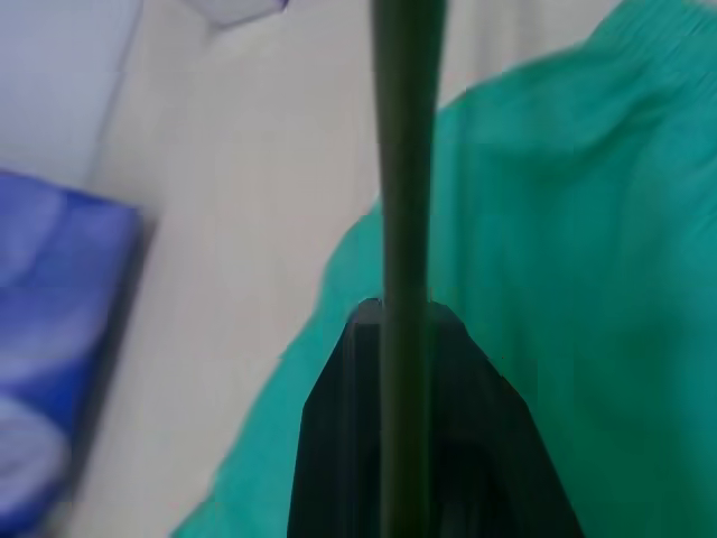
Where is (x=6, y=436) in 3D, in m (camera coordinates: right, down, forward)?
(-0.232, 0.107, 0.286)

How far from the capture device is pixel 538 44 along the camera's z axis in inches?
7.53

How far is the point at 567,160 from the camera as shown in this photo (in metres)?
0.139

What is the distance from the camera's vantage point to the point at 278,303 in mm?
247

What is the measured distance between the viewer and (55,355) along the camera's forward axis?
30.4 cm

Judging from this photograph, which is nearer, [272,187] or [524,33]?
[524,33]

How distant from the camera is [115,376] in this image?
32.8 centimetres

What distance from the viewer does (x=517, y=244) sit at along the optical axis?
145 mm

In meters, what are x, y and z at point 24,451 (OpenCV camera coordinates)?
(-0.225, 0.119, 0.292)

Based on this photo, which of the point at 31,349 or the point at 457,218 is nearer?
the point at 457,218

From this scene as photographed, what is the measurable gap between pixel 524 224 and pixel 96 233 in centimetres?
30.6

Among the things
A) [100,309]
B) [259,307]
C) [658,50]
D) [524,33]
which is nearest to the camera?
[658,50]

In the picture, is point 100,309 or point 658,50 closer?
point 658,50

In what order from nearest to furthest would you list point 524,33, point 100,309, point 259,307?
point 524,33 < point 259,307 < point 100,309

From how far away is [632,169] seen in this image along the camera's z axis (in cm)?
12.9

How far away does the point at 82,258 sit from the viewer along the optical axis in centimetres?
31.6

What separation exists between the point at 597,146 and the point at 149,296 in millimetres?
310

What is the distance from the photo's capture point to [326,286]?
208mm

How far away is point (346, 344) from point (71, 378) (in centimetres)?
32.0

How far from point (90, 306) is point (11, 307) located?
46 millimetres

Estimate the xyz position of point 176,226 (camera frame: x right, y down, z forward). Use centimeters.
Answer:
(-14.1, -3.5, 33.9)

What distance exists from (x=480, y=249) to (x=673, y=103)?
0.227 feet

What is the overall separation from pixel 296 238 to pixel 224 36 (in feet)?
0.797
